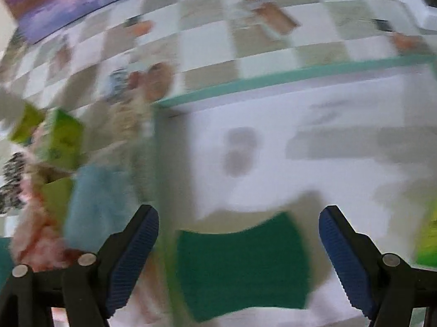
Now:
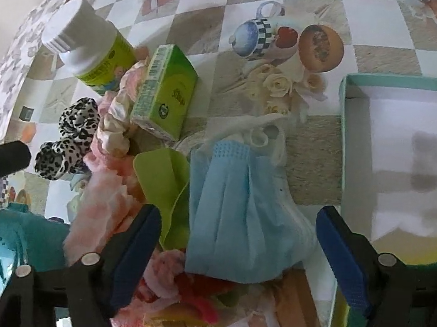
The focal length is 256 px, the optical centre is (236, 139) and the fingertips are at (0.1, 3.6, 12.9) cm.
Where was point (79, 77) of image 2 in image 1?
[8, 139]
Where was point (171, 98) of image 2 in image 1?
[60, 144]
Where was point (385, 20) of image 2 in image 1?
[212, 41]
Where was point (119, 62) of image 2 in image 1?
[30, 123]
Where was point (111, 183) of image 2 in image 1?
[33, 207]
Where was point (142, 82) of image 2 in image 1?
[42, 137]
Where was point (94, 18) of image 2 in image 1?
[8, 96]
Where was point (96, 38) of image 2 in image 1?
[12, 111]
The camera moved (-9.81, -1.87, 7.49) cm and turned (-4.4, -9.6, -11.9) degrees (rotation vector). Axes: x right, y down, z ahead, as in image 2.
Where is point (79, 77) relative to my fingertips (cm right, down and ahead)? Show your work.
Match in image 1: (8, 139)
Lens distortion: too large to triangulate
Depth by eye ≈ 19.4 cm
Right of the camera ≈ -14.1 cm
Down from the camera ≈ -5.6 cm
From the fingertips = (right, down, depth) - fingertips = (-14.1, -5.6, 19.4) - (0.1, 3.6, 12.9) = (-14.2, -9.2, 6.5) cm
Would the fingertips close on that exact spot? no
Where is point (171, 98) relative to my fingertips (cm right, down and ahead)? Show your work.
Match in image 1: (60, 144)
Lens distortion: too large to triangulate
Depth by eye ≈ 18.2 cm
Right of the camera = (x - centre x) × depth / focal length = (171 - 236) × 18.2 / 256 = -4.6 cm
Down from the camera = (y - centre y) × depth / focal length = (98 - 139) × 18.2 / 256 = -2.9 cm
From the fingertips = (right, down, depth) - fingertips = (-4.6, -2.9, 18.2) - (0.1, 3.6, 12.9) = (-4.7, -6.5, 5.3) cm
Would the fingertips close on that exact spot? no
